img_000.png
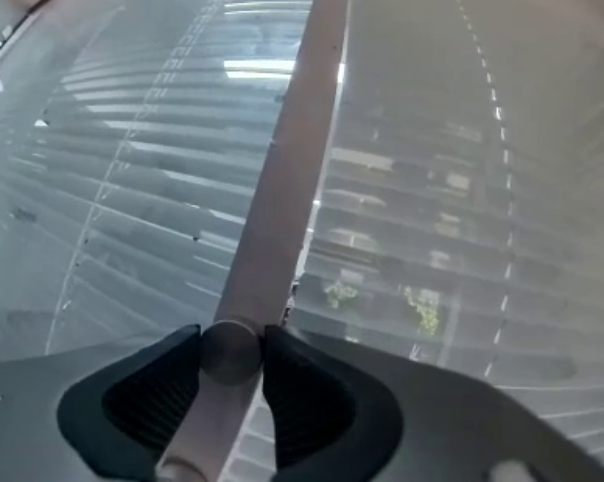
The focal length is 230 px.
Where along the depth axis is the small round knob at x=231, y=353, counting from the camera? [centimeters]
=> 9.9 centimetres
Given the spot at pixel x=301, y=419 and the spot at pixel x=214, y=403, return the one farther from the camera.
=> the spot at pixel x=214, y=403
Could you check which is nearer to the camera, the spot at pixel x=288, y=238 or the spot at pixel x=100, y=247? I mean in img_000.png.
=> the spot at pixel x=288, y=238
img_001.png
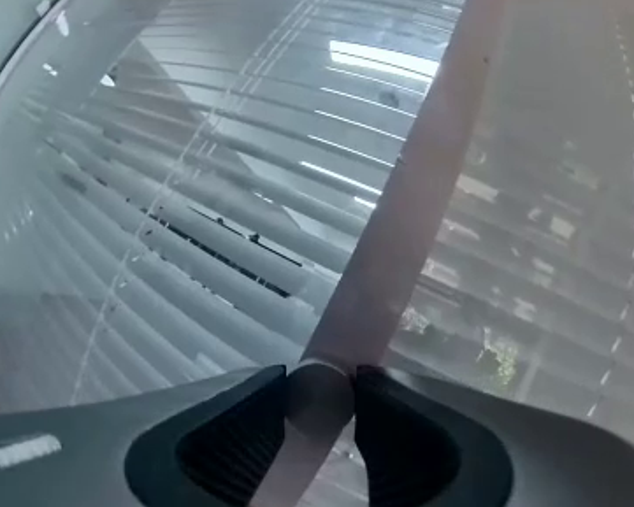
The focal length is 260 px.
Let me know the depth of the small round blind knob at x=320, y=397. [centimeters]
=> 10.2 centimetres
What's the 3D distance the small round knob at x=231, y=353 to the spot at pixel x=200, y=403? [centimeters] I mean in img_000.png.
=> 3.7 centimetres
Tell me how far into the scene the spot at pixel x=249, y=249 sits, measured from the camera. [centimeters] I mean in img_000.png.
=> 11.2 centimetres
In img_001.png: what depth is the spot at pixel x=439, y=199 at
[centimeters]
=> 10.7 centimetres
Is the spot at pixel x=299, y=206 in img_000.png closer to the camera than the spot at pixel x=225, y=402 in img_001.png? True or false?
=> false
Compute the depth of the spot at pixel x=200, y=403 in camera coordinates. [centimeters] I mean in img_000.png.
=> 10.1 centimetres
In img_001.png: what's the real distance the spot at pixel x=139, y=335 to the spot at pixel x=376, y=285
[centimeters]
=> 16.5 centimetres
